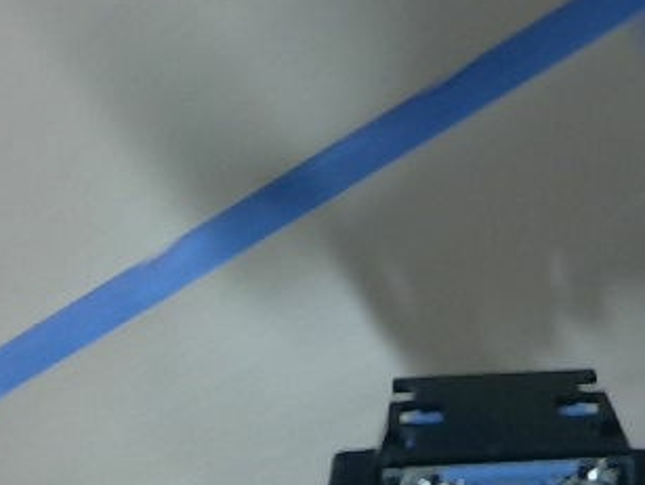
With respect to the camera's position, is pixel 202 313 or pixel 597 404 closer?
pixel 597 404

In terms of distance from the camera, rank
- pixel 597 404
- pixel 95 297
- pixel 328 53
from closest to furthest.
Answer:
pixel 597 404, pixel 328 53, pixel 95 297

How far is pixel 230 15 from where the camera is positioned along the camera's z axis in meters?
0.208

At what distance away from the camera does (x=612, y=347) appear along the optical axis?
216 millimetres

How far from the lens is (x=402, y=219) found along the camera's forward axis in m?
0.215

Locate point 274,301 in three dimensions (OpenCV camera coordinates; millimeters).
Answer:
(-11, 13, 223)

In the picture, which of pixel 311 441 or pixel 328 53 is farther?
pixel 311 441

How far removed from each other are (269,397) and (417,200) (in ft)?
0.189

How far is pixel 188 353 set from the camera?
0.229 metres

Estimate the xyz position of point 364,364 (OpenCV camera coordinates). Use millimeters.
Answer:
(10, 28, 225)

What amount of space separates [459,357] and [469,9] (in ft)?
0.256

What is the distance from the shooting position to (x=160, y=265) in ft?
0.737

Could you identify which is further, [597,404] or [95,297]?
[95,297]

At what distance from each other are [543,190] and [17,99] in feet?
0.382

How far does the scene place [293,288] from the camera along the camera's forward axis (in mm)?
222

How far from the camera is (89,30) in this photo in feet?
0.698

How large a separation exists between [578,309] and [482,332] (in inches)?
0.87

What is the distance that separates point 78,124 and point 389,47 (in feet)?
0.231

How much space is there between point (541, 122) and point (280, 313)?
0.237 feet

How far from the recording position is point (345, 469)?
15.4 cm

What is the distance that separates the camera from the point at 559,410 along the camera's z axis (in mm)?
157

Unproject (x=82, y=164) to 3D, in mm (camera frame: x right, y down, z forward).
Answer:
(-53, -17, 221)

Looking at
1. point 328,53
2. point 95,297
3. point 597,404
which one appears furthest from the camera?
point 95,297
